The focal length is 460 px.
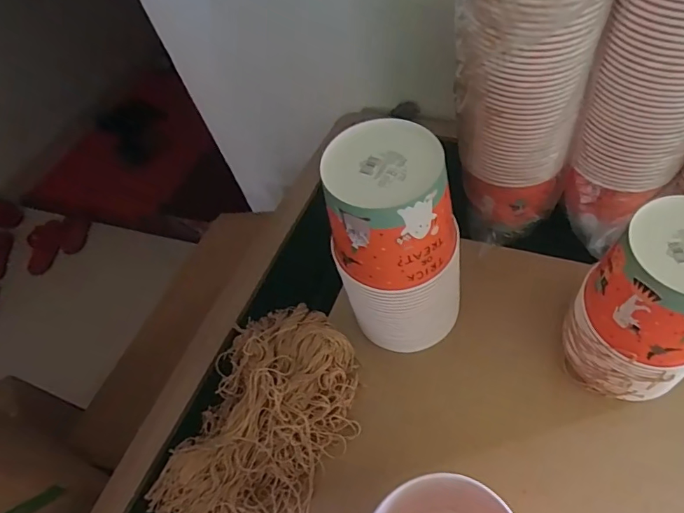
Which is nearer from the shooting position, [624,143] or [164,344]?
[624,143]

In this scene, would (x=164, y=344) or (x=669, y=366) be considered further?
(x=164, y=344)

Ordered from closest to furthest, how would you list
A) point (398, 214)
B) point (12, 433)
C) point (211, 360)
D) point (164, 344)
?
point (398, 214) → point (211, 360) → point (12, 433) → point (164, 344)

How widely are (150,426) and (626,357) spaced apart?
632 mm

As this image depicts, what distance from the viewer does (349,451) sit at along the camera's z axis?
0.61 metres

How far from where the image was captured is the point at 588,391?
22.83 inches

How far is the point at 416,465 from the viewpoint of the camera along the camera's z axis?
23.08 inches

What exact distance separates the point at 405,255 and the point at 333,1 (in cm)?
94.0

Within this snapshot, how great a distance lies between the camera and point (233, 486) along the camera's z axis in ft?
1.94

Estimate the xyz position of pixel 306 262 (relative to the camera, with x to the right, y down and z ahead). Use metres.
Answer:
(-0.054, 0.012, 0.809)

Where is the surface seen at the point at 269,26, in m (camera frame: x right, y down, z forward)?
(-0.169, -0.570, 1.212)

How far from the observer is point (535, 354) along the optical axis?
63.4cm

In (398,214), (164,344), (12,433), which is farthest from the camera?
(164,344)

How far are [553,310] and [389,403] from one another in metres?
0.28

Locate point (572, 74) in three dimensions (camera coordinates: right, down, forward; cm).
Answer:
(27.3, -21.5, 51.5)

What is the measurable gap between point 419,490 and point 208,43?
3.658 ft

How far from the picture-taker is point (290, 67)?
4.240 ft

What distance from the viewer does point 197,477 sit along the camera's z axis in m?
0.60

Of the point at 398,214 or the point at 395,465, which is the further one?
the point at 395,465

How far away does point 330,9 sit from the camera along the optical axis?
1203 mm

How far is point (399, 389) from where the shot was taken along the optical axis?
65.4 cm

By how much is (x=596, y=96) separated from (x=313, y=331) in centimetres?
48.7

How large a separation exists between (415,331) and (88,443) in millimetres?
777
